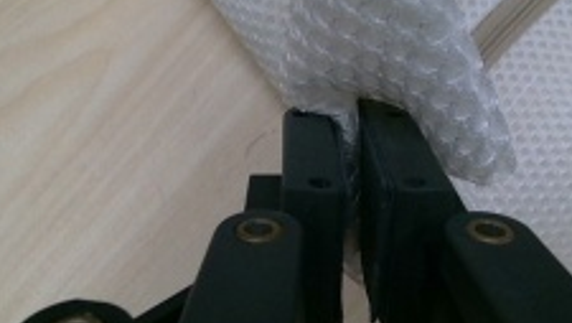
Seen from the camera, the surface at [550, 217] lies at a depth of 15.6 centimeters.
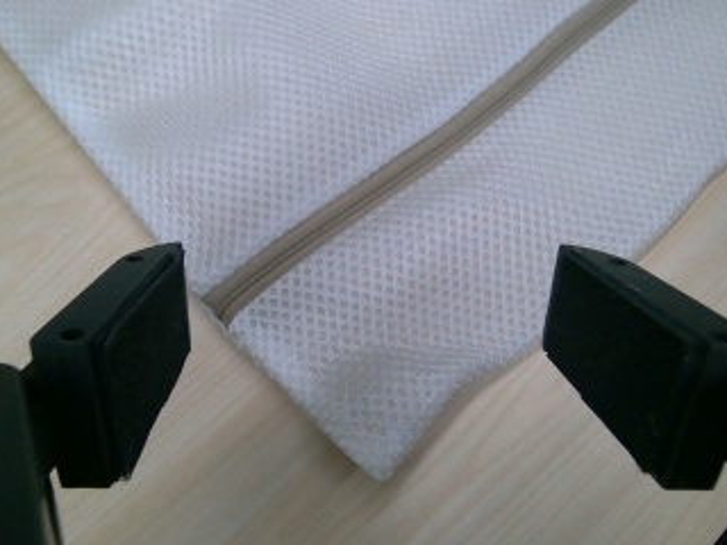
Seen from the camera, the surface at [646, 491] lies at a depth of 16.9 centimeters.
